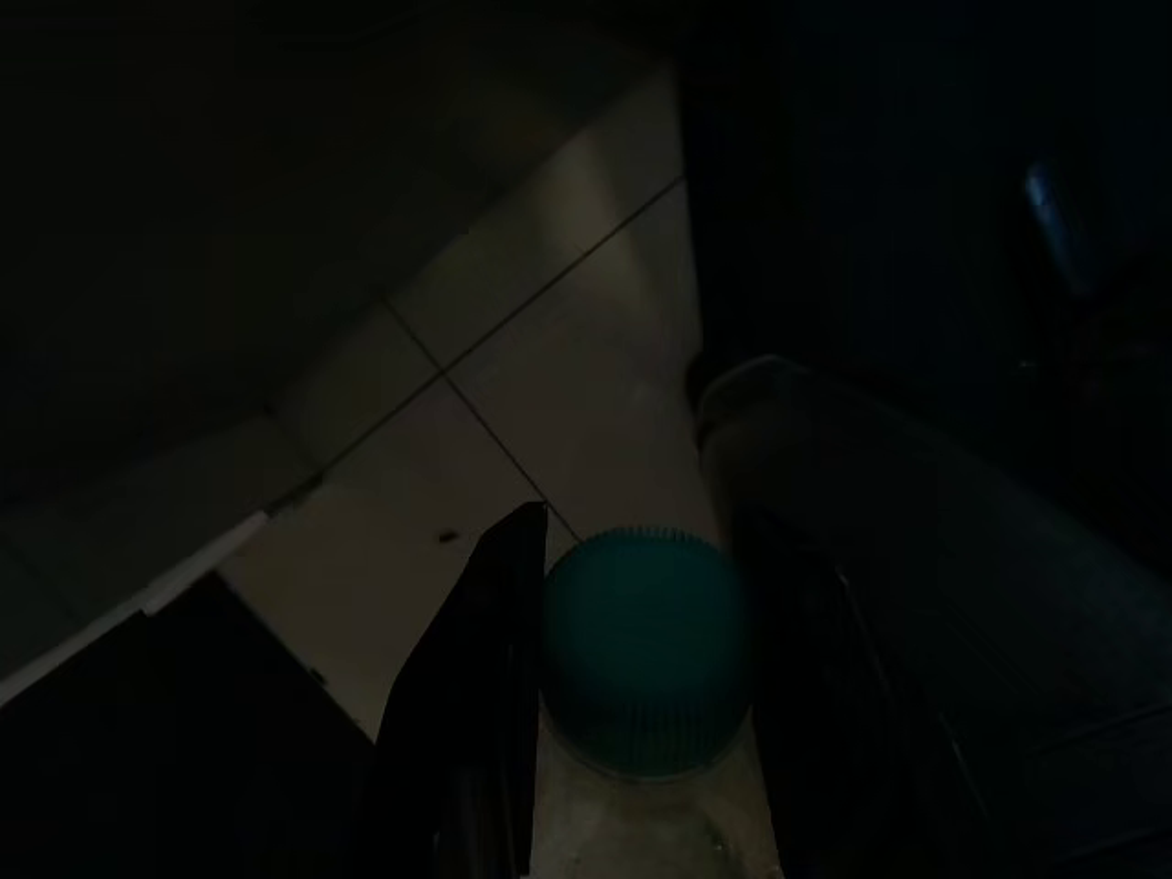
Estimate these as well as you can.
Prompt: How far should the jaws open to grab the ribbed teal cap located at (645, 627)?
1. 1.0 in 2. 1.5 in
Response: 1

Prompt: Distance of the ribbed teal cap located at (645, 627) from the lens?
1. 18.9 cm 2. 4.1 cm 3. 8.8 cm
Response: 3

